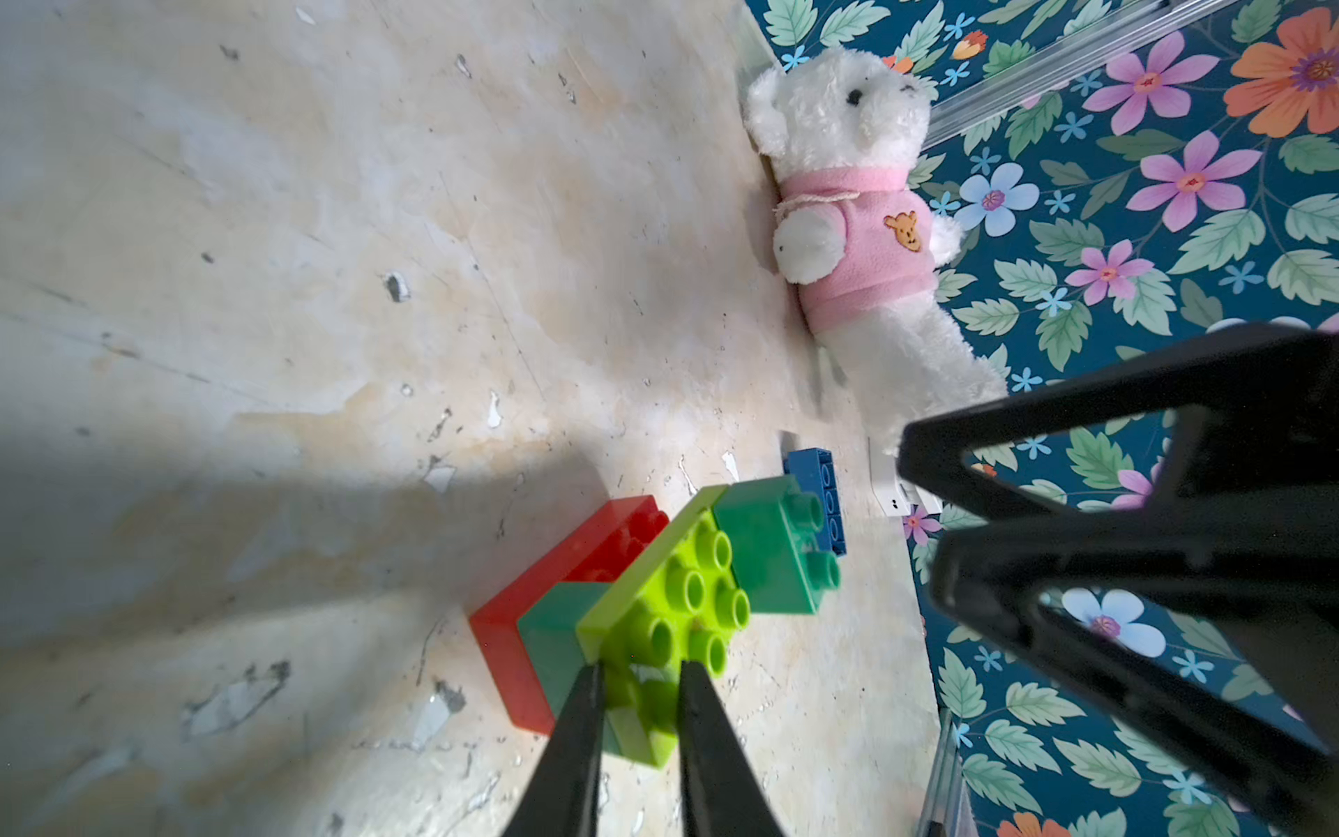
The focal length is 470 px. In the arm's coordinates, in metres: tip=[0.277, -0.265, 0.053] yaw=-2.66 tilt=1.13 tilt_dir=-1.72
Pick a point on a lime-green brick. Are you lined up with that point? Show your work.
Lime-green brick: at (671, 612)
Going straight down, the gripper lands at: (522, 669)
Gap right in the image: about -0.002 m
Gap up in the image: about 0.013 m
Image right, in the arm's axes = (cos(yaw), sin(yaw)) = (cos(-2.66), sin(-2.66)) = (-0.886, -0.463)
Image up, in the arm's axes = (-sin(yaw), cos(yaw)) = (0.463, -0.886)
Move = gap right * image right + gap up * image up = -0.002 * (-0.886, -0.463) + 0.013 * (0.463, -0.886) = (0.008, -0.011) m
Goal = tip + move = (0.277, -0.265) + (0.008, -0.011) = (0.285, -0.276) m
Length of the move = sqrt(0.008^2 + (-0.011)^2) = 0.014 m
Lined up (within 0.02 m)? 0.014 < 0.02, so yes
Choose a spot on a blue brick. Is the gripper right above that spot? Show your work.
Blue brick: at (806, 463)
Going straight down, the gripper lands at: (522, 669)
Gap right in the image: about 0.184 m
Gap up in the image: about 0.088 m
Image right, in the arm's axes = (cos(yaw), sin(yaw)) = (cos(-2.66), sin(-2.66)) = (-0.886, -0.463)
Image up, in the arm's axes = (-sin(yaw), cos(yaw)) = (0.463, -0.886)
Move = gap right * image right + gap up * image up = 0.184 * (-0.886, -0.463) + 0.088 * (0.463, -0.886) = (-0.122, -0.163) m
Goal = tip + move = (0.277, -0.265) + (-0.122, -0.163) = (0.155, -0.428) m
Length of the move = sqrt((-0.122)^2 + (-0.163)^2) = 0.204 m
Lined up (within 0.02 m)? 0.204 >= 0.02, so no
